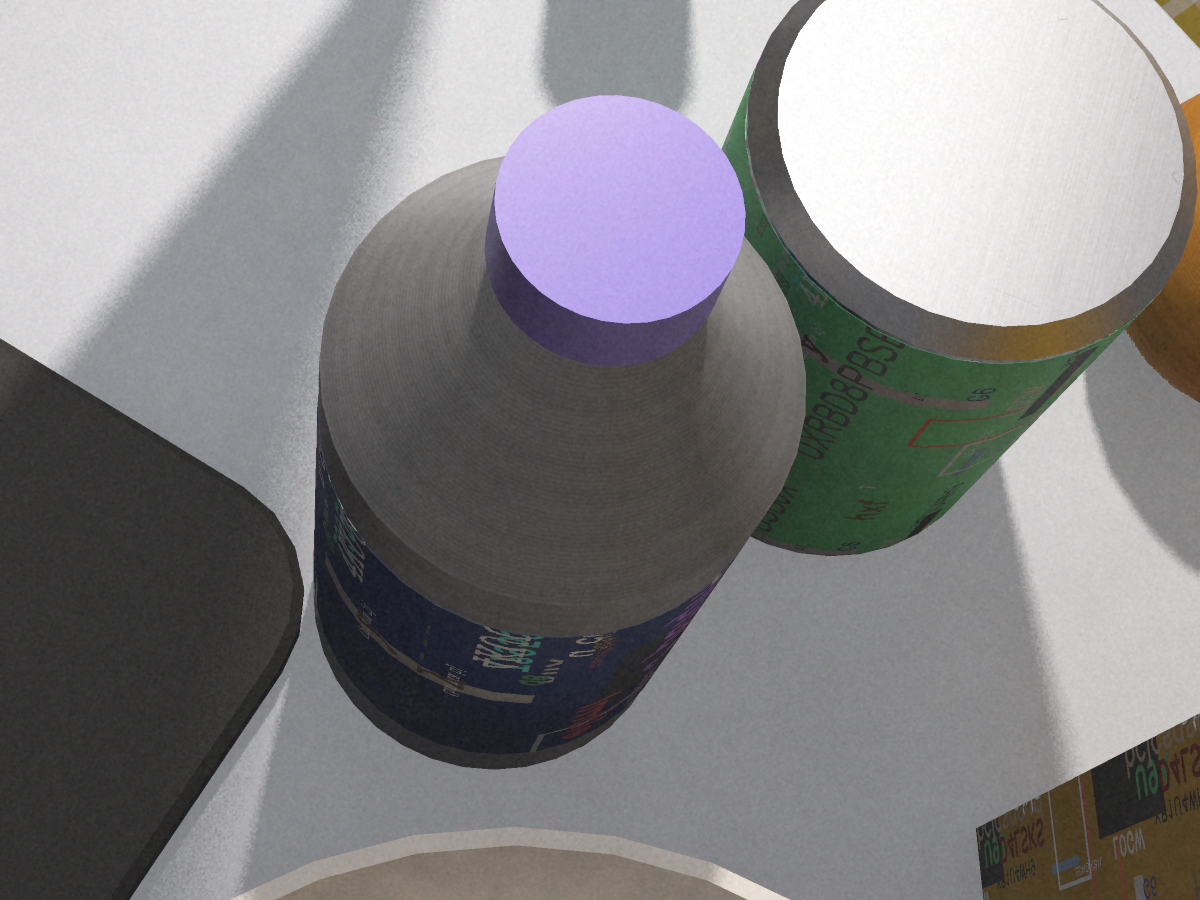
Query: i need the depth for the can at <949, 235>
Result: about 30.3 centimeters
Query: Taking depth into account, what's the distance between the can at <949, 235> and the bottle at <545, 432>?
Result: about 8.5 centimeters
Query: Straight-line distance, the point at <1046, 284> to the point at <386, 583>?
Result: about 11.0 centimeters
Query: Give the depth of the bottle at <545, 432> relative to the camera.
Result: about 25.2 centimeters
